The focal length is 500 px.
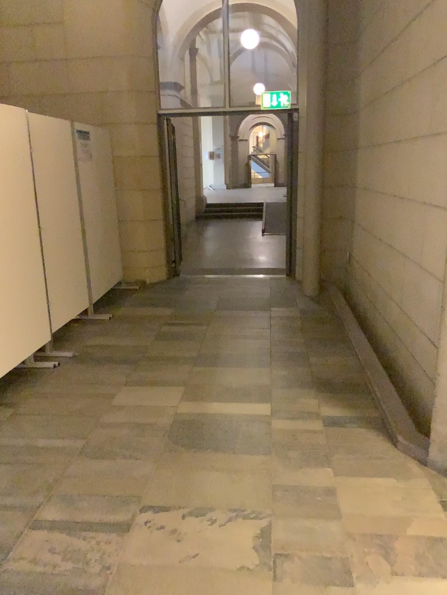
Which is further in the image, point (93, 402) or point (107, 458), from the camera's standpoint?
point (93, 402)

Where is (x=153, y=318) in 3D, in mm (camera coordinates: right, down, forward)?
(-685, 274, 4922)

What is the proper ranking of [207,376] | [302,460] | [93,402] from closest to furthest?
[302,460]
[93,402]
[207,376]

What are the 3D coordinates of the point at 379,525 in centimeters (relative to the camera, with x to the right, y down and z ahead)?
(66, 99, 209)

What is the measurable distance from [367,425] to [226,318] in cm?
222

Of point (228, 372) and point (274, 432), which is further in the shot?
point (228, 372)

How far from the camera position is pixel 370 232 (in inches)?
182

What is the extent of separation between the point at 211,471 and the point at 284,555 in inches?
24.7

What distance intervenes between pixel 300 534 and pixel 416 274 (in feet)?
6.16

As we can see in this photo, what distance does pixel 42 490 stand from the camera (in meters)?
2.36

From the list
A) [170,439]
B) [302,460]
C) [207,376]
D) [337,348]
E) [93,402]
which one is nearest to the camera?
[302,460]

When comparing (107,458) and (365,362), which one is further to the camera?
(365,362)

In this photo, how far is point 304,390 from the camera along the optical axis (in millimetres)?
3357

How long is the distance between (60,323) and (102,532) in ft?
8.54

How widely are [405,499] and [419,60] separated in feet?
8.51

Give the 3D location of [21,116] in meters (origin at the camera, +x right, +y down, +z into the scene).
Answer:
(-1.42, -1.23, 3.48)

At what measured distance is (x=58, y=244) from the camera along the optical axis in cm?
427

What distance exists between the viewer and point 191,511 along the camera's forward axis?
2197mm

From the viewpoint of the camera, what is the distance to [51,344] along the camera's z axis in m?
4.24

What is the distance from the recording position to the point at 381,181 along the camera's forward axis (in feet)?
13.7

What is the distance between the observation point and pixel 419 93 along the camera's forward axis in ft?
10.4

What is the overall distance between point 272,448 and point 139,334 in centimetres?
214

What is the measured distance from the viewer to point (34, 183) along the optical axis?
3814 millimetres
